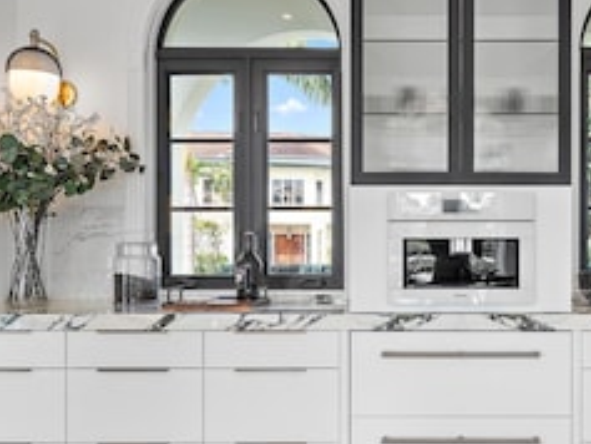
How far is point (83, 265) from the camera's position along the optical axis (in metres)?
3.86

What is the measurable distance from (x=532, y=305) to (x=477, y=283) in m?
0.24

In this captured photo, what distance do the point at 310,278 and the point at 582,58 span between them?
173 cm

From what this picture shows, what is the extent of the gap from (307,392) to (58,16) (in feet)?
7.25

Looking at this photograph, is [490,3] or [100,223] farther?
[100,223]

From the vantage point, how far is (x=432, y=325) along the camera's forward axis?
112 inches

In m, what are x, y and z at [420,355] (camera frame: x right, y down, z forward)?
(0.49, 0.52, 2.85)

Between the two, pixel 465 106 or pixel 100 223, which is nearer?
pixel 465 106

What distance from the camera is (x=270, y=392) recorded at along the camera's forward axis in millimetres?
2971

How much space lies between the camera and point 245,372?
3.00 metres

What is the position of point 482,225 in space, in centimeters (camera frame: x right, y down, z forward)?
(77, 2, 299)

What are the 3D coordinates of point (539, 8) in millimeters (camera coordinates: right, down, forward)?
(1012, -885, 2989)

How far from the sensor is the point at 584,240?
3483 millimetres

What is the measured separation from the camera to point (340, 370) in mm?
2914

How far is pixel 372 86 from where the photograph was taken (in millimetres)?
3139

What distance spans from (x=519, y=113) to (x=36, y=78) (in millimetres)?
2131

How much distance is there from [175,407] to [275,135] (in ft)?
4.74

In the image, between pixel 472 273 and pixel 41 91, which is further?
pixel 41 91

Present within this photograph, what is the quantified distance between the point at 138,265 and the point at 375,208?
3.61ft

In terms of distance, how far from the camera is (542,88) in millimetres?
2978

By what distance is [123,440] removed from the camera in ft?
10.2
